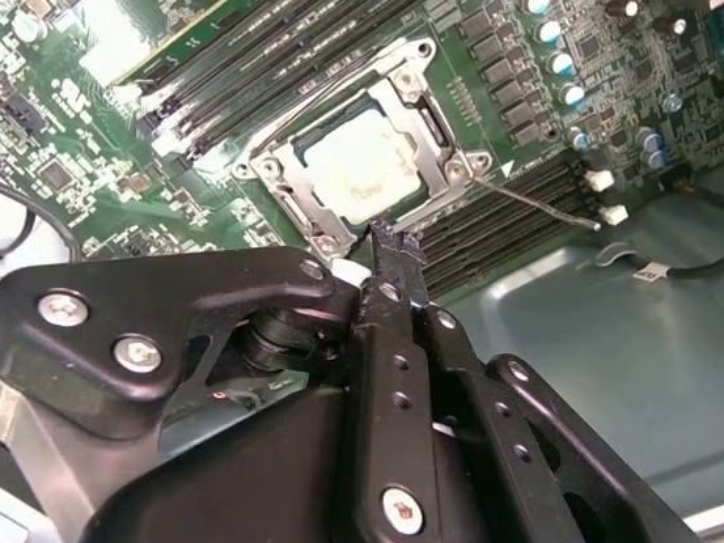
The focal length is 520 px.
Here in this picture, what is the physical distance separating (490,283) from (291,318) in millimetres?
187

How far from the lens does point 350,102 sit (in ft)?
0.720

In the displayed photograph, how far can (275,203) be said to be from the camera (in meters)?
0.246

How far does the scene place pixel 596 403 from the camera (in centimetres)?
19.3

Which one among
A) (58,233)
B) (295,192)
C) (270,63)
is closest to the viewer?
(270,63)

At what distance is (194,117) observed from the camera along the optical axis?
21.9 centimetres

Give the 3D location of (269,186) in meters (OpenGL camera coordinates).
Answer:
(-0.042, 0.038, -0.236)

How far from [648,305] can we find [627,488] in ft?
0.470

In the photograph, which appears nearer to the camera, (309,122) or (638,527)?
(638,527)

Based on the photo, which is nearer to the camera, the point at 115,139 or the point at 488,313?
the point at 115,139

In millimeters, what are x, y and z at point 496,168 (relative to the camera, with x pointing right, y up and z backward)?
(62, 47, -242)

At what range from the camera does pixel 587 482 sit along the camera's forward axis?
0.315ft

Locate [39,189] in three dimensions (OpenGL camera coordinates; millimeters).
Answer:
(-150, 38, -237)

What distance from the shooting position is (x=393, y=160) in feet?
0.754

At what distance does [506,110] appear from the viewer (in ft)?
0.736

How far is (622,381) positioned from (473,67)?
138 millimetres

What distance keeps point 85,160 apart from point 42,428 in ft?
0.657

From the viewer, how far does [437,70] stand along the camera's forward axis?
0.218 metres

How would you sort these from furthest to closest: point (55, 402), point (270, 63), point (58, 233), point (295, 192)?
1. point (58, 233)
2. point (295, 192)
3. point (270, 63)
4. point (55, 402)

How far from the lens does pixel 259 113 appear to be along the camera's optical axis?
0.727 feet

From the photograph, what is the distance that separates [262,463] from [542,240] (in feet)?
0.735

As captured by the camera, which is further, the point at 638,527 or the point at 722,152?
the point at 722,152

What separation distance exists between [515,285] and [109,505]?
239 mm
